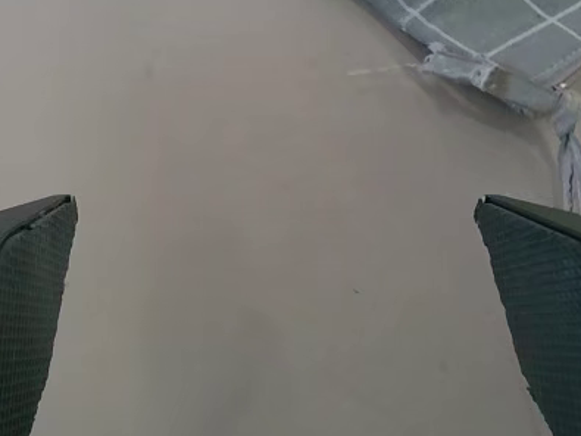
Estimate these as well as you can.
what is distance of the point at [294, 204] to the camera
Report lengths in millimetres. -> 172
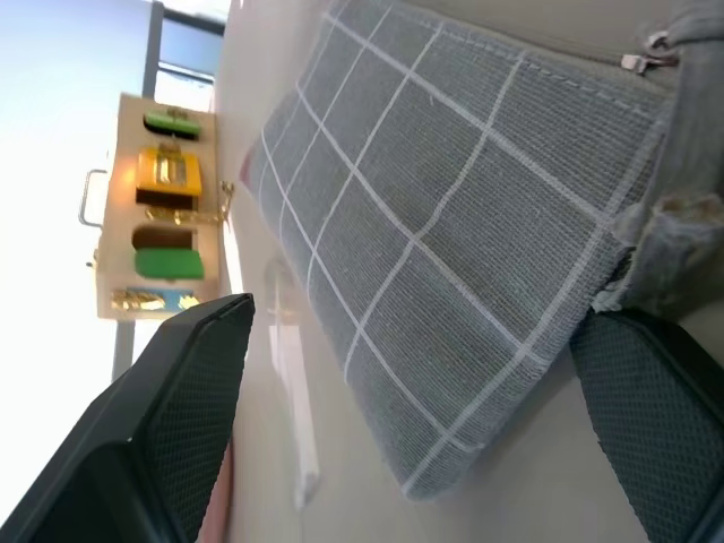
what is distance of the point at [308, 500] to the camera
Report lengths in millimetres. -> 249
